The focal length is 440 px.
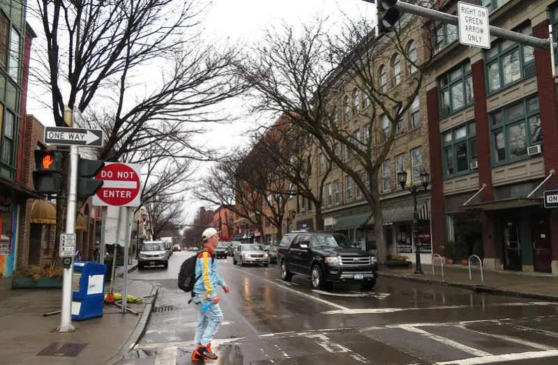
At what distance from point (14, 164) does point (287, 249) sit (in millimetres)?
11928

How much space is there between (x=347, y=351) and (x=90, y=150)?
2438cm

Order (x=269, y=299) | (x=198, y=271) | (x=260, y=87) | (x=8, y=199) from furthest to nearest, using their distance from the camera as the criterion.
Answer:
(x=260, y=87) → (x=8, y=199) → (x=269, y=299) → (x=198, y=271)

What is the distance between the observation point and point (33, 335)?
24.1ft

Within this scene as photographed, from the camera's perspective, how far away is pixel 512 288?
13.7 meters

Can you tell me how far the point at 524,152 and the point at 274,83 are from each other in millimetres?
11847

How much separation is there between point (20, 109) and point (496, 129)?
2143 cm

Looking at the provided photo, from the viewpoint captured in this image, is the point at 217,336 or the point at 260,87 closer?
the point at 217,336

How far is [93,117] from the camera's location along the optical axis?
23.2 metres

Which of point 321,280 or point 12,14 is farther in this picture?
point 12,14

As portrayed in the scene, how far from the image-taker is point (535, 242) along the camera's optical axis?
18.5 meters

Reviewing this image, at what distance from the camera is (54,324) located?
8250 mm

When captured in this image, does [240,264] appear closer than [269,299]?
No

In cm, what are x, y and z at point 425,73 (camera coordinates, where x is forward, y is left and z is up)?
(2641, -875, 650)

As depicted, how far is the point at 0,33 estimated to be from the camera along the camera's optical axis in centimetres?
1633

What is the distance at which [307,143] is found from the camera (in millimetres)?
35969

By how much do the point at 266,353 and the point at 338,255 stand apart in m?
7.59

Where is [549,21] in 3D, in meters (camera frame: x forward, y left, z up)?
(17.77, -10.83, 6.44)

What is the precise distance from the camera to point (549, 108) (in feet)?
57.3

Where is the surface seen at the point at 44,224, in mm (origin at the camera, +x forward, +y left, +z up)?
(21812, 11514, -2076)

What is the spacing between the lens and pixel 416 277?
59.3 ft

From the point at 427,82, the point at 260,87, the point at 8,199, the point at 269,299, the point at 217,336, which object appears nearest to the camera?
the point at 217,336

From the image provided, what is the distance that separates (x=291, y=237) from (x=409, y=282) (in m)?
4.99
